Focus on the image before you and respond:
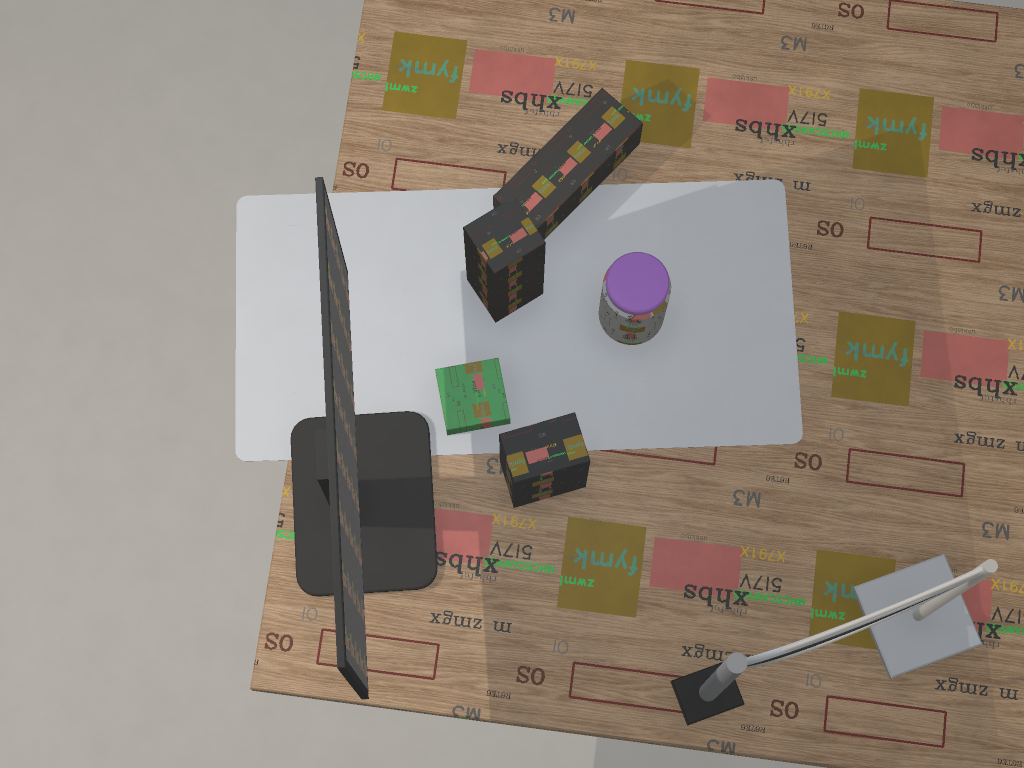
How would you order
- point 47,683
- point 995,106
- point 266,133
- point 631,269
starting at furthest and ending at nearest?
1. point 266,133
2. point 47,683
3. point 995,106
4. point 631,269

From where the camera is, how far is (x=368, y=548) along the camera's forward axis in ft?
7.599

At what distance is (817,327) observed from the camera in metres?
2.399

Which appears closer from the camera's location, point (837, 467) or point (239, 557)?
point (837, 467)

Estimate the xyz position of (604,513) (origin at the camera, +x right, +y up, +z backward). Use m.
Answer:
(0.112, -0.157, -2.339)

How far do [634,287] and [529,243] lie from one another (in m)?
0.143

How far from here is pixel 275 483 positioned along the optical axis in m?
3.022

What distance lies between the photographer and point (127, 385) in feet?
10.048

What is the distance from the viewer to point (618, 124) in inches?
94.09

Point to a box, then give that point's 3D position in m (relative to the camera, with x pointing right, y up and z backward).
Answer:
[504,259], at (-0.009, 0.143, -2.211)

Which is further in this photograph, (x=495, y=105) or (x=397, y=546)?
(x=495, y=105)

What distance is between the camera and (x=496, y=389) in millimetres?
2347

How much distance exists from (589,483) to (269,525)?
816mm

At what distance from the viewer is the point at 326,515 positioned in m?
2.327

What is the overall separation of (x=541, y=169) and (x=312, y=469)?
46.3 centimetres

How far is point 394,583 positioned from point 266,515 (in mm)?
745

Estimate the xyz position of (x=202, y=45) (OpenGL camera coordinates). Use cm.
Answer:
(-51.6, 56.5, -321.2)

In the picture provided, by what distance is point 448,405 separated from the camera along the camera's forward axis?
2.342 metres
